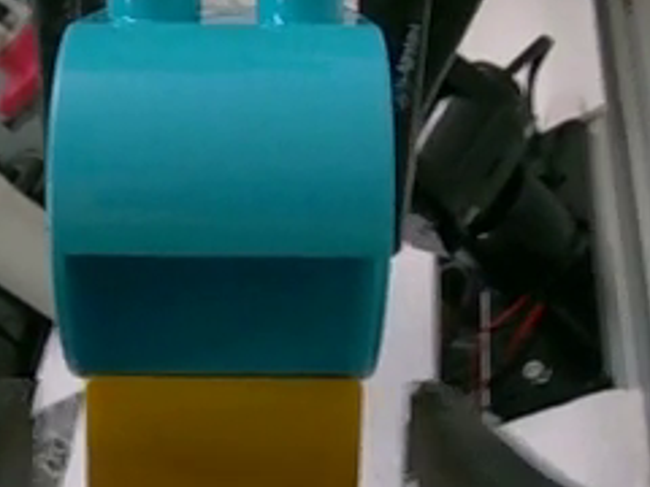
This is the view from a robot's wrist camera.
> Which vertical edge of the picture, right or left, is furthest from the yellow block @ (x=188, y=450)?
Right
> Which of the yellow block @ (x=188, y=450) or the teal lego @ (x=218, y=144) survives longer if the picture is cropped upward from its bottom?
The teal lego
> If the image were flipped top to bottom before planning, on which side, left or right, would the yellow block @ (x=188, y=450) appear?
Left
